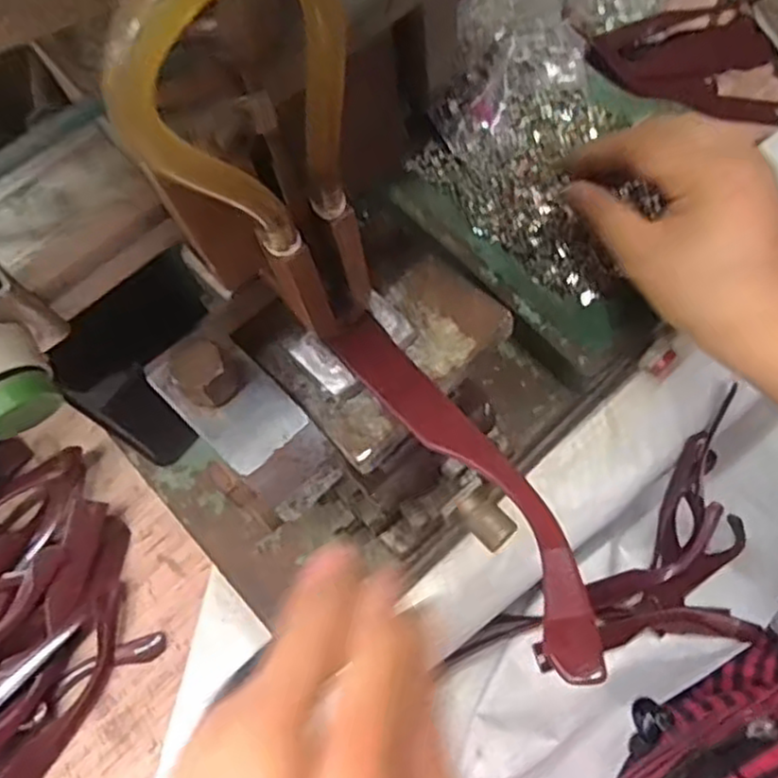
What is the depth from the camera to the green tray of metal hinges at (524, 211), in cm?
40.5
